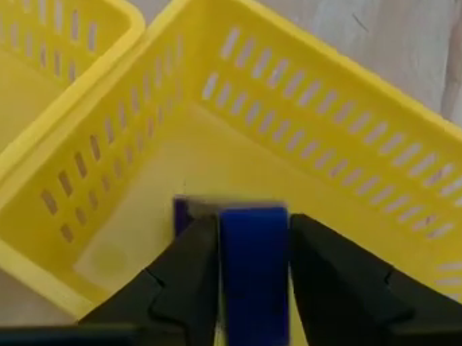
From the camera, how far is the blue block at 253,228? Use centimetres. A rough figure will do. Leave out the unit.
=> 9
